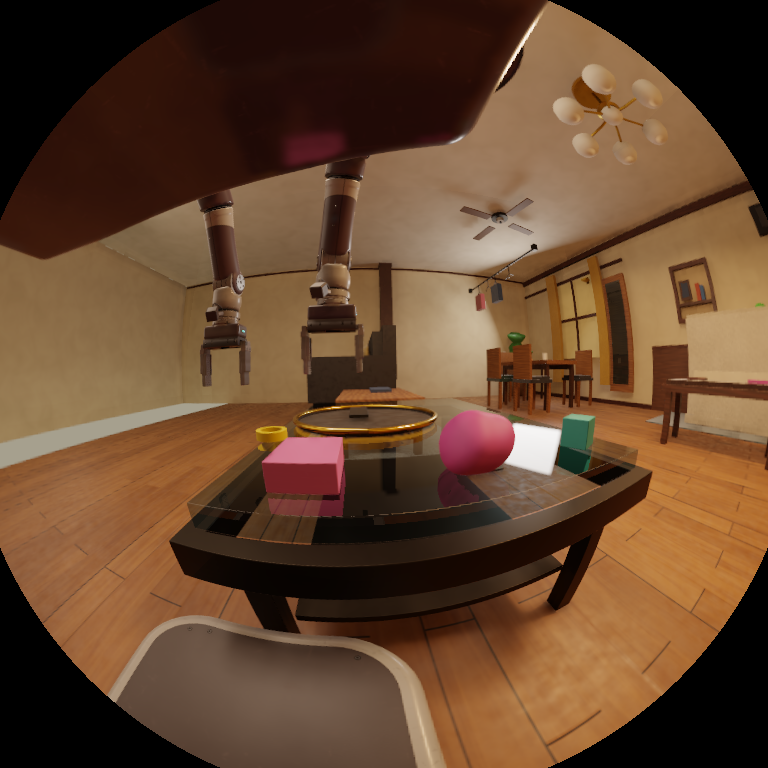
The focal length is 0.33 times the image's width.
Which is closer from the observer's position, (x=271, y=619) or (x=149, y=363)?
(x=271, y=619)

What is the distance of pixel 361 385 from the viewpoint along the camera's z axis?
2.585m

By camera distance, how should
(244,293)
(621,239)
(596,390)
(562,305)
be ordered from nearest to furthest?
(621,239), (596,390), (562,305), (244,293)

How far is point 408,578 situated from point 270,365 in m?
5.540

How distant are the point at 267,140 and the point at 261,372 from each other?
18.589ft

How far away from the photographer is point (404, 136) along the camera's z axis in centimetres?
9.4

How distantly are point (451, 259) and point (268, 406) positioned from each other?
483.2cm

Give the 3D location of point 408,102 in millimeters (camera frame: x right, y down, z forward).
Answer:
(12, -141, 68)

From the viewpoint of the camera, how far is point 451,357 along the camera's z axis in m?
5.532

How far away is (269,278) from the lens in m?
5.011

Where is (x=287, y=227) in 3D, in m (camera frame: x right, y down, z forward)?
(-1.554, -2.520, 3.303)

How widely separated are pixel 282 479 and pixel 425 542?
0.193 m

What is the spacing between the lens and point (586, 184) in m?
1.706

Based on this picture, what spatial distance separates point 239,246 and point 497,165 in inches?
168.76

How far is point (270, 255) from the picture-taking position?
4.189m

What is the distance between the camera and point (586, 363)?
3.384m

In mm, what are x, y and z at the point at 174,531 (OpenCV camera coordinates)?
(-844, 594, 637)

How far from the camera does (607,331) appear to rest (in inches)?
121.31

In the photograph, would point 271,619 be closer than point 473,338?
Yes

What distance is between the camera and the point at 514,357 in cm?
330.9

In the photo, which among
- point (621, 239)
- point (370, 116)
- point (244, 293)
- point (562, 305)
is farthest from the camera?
point (244, 293)

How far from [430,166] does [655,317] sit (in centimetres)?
393.1

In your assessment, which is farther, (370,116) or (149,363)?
(149,363)
